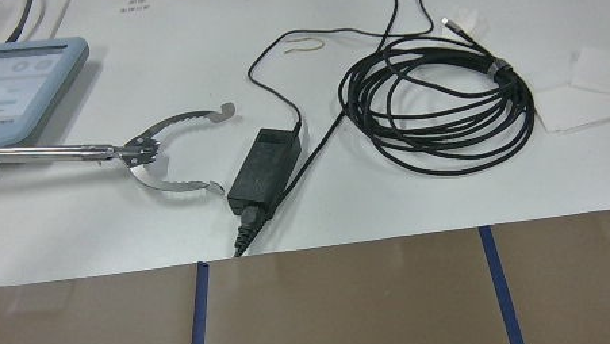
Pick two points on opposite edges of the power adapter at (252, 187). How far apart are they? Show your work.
Actual size ≈ 5.2 cm
Opposite edges: (235, 179), (279, 200)
Size in the image = √((279 - 235)² + (200 - 179)²) = 49 px
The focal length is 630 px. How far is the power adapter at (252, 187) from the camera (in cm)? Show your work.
Distance from the camera = focal length × actual size / size in the image = 630 × 5.2 / 49 = 66.9 cm
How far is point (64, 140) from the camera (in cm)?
77.4
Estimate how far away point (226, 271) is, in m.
0.52
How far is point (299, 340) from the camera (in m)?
0.47
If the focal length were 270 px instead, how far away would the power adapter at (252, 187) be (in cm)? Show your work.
Distance from the camera = focal length × actual size / size in the image = 270 × 5.2 / 49 = 28.7 cm
